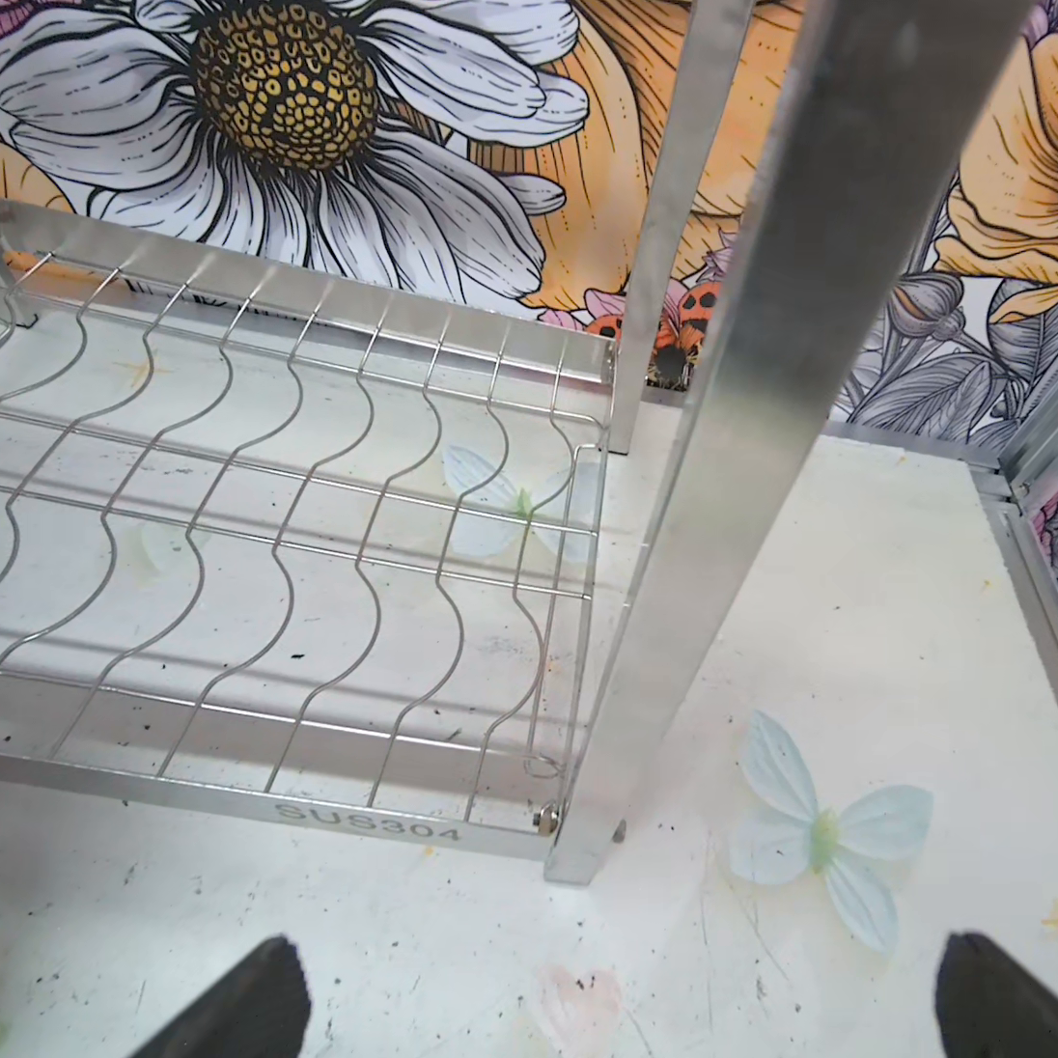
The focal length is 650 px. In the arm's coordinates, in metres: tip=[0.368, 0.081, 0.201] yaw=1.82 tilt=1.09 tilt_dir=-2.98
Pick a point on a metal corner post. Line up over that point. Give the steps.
Metal corner post: pixel (901, 54)
Spot straight below the gripper: (530, 1049)
Gap right in the image ~ 0.015 m
Gap up in the image ~ 0.065 m
Image right, in the arm's axes = (cos(yaw), sin(yaw)) = (cos(1.82), sin(1.82)) = (-0.247, 0.969)
Image up, in the arm's axes = (-sin(yaw), cos(yaw)) = (-0.969, -0.247)
Move = gap right * image right + gap up * image up = 0.015 * (-0.247, 0.969) + 0.065 * (-0.969, -0.247) = (-0.067, -0.002) m
Goal = tip + move = (0.368, 0.081) + (-0.067, -0.002) = (0.301, 0.079) m
Distance to move = sqrt((-0.067)**2 + (-0.002)**2) = 0.067 m
Lined up before moving (within 0.02 m)? 0.067 >= 0.02, so no
